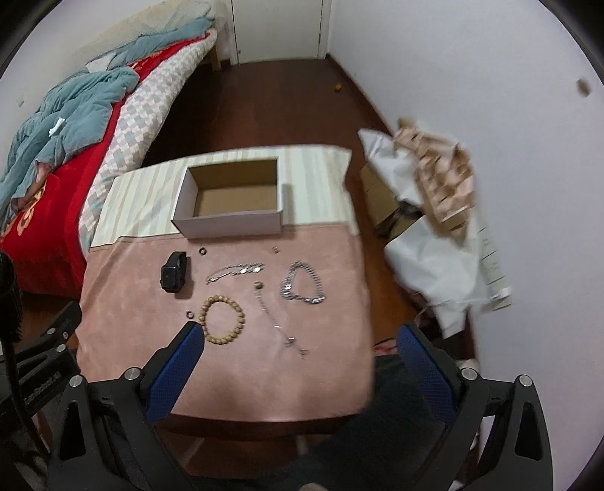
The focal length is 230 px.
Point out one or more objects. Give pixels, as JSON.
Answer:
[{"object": "thin chain", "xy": [290, 341]}, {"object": "wooden bead bracelet", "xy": [224, 320]}]

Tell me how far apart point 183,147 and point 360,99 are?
4.095 ft

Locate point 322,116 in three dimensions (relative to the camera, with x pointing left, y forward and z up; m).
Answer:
(-0.126, 1.304, 0.808)

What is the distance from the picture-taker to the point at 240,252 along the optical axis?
15.77 inches

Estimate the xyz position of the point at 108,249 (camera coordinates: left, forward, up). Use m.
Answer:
(0.439, 0.395, -0.002)

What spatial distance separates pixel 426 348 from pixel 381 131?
1.44 m

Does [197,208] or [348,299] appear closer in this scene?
[348,299]

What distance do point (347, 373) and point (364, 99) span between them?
5.488ft

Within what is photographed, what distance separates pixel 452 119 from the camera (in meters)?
0.64

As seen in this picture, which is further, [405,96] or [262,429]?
[405,96]

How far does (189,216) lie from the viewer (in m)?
0.42

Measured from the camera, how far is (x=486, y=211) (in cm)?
59.3

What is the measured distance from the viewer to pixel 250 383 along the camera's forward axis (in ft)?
1.00

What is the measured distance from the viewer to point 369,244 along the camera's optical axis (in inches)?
35.95

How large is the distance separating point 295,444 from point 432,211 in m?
0.92

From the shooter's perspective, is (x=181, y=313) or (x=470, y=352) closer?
(x=181, y=313)

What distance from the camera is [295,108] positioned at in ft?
4.40

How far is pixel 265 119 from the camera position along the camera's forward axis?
50.43 inches
